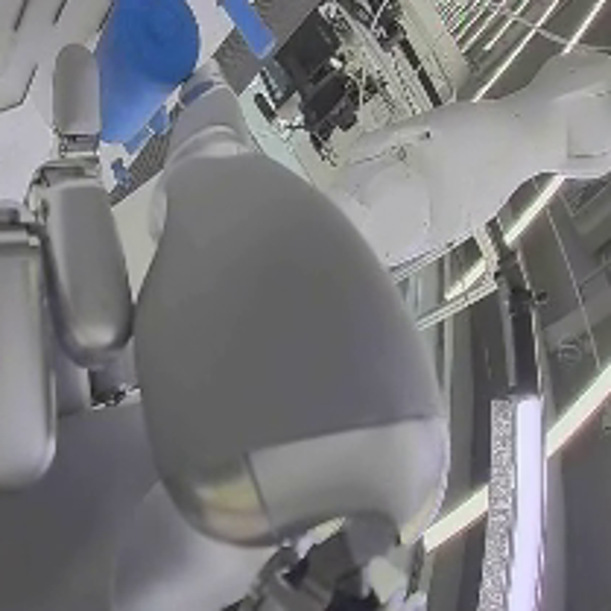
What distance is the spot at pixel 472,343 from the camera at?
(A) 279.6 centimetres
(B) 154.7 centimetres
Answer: A
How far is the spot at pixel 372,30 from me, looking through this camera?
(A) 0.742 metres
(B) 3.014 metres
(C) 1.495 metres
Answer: A
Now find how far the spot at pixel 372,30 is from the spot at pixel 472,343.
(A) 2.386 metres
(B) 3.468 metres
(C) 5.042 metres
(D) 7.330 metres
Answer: A
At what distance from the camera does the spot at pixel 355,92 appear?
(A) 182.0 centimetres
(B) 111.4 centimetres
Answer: A
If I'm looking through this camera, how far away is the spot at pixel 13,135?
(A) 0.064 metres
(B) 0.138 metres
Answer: B
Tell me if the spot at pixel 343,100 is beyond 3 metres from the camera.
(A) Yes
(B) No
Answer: B
